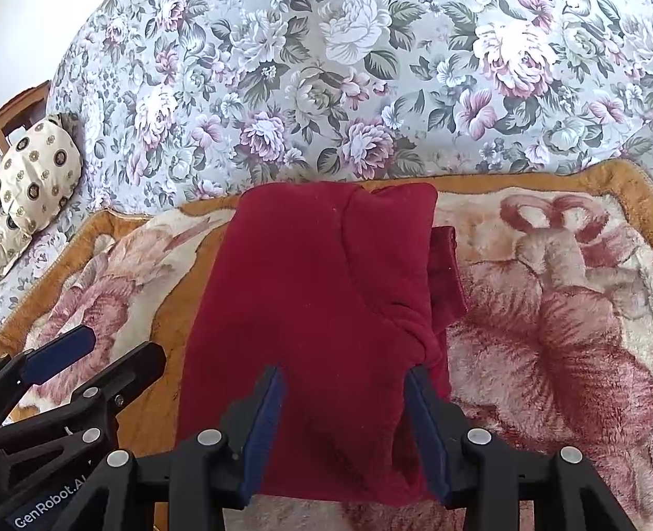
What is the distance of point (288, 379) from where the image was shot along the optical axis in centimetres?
15.8

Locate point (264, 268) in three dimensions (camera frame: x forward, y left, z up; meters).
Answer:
(0.223, 0.043, -0.002)

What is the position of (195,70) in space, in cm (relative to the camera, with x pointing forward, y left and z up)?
(45.2, 22.8, 34.3)

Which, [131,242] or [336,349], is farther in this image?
[131,242]

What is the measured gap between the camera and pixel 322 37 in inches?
14.92

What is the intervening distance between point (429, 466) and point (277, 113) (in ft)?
1.517

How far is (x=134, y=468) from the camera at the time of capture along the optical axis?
0.198 ft

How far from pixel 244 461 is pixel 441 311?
0.132 metres

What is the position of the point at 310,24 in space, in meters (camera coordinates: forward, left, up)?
(0.375, 0.027, 0.358)

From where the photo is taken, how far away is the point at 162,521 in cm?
15.7

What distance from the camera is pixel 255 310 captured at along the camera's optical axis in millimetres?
198

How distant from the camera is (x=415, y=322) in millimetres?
160

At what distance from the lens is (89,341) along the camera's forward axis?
161 mm

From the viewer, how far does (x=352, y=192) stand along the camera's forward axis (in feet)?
0.874

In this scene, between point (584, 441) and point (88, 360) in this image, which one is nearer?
point (584, 441)

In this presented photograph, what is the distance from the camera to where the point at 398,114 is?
385mm

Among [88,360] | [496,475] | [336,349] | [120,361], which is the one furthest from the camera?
[88,360]

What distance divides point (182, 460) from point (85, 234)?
69.7 cm

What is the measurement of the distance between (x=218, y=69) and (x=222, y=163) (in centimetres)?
16.7

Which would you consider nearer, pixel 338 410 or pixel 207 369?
pixel 338 410

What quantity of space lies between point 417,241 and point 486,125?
27.6 cm

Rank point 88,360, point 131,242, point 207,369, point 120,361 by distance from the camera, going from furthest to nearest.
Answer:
point 131,242, point 88,360, point 207,369, point 120,361

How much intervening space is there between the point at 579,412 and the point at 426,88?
0.394 metres
